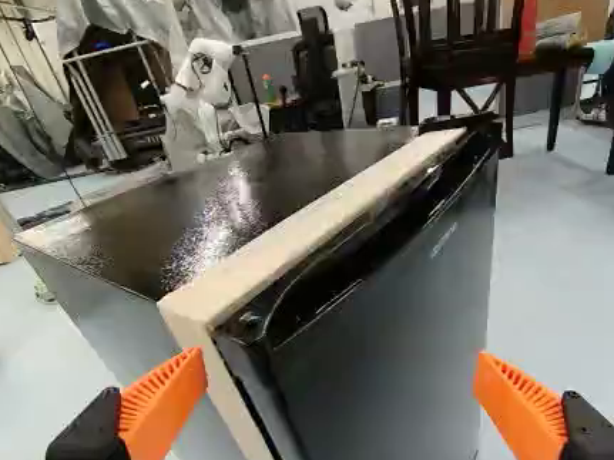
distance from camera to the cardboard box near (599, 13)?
2.04 m
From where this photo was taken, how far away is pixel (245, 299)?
0.20 m
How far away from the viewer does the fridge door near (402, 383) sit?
0.30 m
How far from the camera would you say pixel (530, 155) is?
2.74 m
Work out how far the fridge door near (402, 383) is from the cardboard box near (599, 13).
2.82 m
